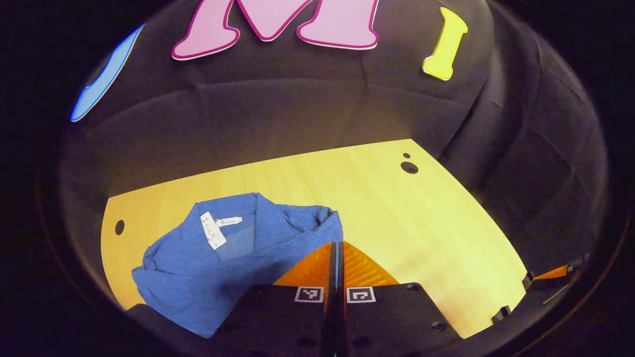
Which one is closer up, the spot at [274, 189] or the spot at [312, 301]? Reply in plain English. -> Should be the spot at [312, 301].
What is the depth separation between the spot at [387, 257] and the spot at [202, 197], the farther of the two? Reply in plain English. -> Roughly 6.2 cm farther from the camera.
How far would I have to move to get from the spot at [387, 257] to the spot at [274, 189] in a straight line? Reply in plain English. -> approx 27.3 cm
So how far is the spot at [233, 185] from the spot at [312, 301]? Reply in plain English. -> Estimated: 36.1 cm.
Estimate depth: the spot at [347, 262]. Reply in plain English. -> Close to 10.7 cm.
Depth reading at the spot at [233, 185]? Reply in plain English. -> It's roughly 37.3 cm from the lens.
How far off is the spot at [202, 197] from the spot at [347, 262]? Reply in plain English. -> It comes to 36.1 cm.
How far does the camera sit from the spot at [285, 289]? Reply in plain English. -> Maybe 7.4 cm.
